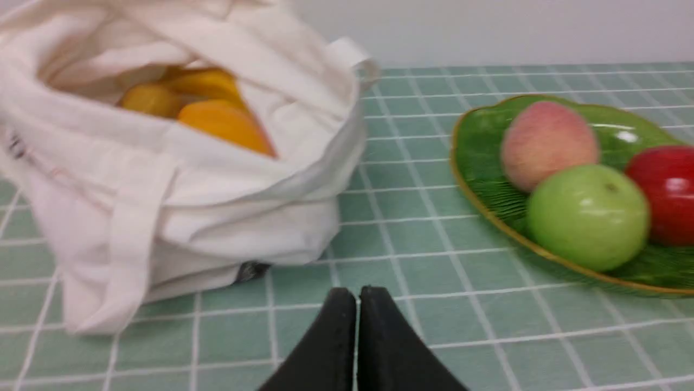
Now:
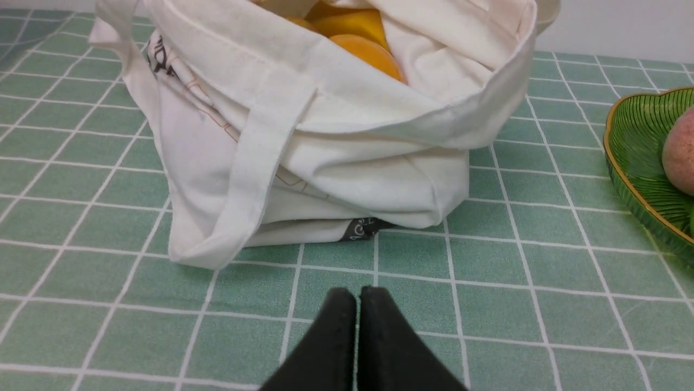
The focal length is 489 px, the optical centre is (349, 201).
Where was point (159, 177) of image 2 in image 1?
[43, 247]
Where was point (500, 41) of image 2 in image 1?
[339, 96]
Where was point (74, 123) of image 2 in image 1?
out of view
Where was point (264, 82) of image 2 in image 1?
[123, 172]
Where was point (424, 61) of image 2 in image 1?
[280, 114]
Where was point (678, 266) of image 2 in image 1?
[523, 260]
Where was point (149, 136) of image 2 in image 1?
[26, 205]
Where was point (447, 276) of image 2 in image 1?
hidden
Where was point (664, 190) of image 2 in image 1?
[507, 191]
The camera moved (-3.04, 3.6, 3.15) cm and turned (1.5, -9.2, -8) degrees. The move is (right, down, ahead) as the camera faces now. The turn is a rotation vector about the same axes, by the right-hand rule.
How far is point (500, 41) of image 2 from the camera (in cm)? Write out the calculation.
In image 1: (339, 96)
Lens distortion: small
Without the rotation = (339, 96) rotated by (-1.5, 9.2, 8) degrees = (432, 113)
Shift in y = 113 - 41 = 72 px
Pixels from centre = 113 - 201 = -88 px
Depth = (focal length * move down - pixels from centre * move ahead) / shift = (489 * 3.6 - (-88) * 3.15) / 72 = (1760.4 - (-277.2)) / 72 = 2037.6 / 72 = 28.3 cm
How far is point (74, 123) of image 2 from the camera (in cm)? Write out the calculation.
In image 1: out of view, so can't triangulate
Depth by eye ~ 39.3 cm
